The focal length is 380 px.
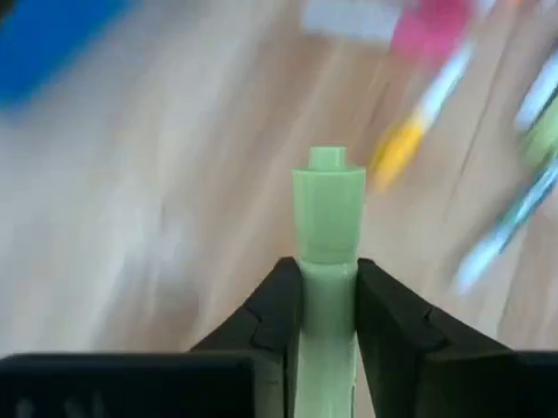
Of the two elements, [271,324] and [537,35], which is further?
[537,35]

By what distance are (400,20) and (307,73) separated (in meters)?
0.062

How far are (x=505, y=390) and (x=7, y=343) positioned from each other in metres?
0.182

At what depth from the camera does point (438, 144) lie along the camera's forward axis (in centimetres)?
19.2

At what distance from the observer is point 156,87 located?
0.184 m

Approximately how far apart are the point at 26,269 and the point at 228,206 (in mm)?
89

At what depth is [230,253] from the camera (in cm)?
17.1

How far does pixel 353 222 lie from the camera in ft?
0.303

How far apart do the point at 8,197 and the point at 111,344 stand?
3.07 inches

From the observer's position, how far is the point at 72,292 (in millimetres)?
162

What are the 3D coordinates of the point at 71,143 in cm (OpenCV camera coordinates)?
(-9.4, -3.0, 17.5)

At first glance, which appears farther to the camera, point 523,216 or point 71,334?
point 523,216

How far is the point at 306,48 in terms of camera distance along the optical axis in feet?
0.644

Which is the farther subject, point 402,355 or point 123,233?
point 123,233

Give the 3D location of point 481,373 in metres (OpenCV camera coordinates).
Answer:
(0.024, 0.019, 0.042)

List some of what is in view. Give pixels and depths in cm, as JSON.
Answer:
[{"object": "markers", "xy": [548, 152], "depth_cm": 19.3}, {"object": "green marker", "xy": [327, 221], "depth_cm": 9.0}]

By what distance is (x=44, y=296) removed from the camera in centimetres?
16.1

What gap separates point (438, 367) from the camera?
0.053 metres
